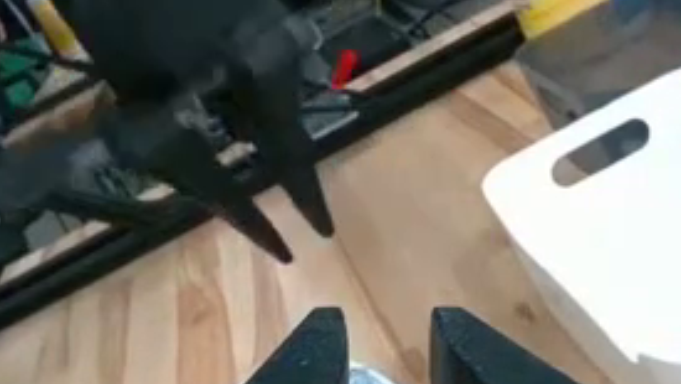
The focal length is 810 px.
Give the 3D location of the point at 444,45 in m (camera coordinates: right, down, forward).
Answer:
(0.107, -0.150, 0.843)

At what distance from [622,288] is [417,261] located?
6.32 inches

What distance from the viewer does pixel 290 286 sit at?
1.950 feet

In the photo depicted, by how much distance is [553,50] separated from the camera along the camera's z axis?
563 millimetres

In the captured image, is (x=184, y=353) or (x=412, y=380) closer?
(x=412, y=380)

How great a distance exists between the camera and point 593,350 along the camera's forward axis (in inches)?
14.63

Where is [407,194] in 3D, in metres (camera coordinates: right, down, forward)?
(0.053, 0.002, 0.638)

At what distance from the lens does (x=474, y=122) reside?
70.2cm

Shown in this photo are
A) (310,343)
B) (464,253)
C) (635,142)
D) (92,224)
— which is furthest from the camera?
(92,224)

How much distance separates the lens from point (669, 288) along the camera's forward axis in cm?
40.1

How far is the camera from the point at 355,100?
815 millimetres

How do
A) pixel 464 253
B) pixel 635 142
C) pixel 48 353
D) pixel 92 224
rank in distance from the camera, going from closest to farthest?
pixel 635 142 → pixel 464 253 → pixel 48 353 → pixel 92 224

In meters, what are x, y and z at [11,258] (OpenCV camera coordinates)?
(-0.347, 0.071, 0.846)

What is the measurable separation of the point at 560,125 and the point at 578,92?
42 millimetres

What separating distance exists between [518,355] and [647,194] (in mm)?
367

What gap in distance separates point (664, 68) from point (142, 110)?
413 mm

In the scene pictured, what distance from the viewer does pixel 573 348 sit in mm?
402

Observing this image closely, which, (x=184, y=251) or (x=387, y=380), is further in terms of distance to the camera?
(x=184, y=251)

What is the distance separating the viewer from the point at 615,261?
1.387 feet

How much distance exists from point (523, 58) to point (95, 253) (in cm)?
46.6

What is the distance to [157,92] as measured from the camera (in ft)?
0.99

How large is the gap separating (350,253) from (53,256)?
37.8cm
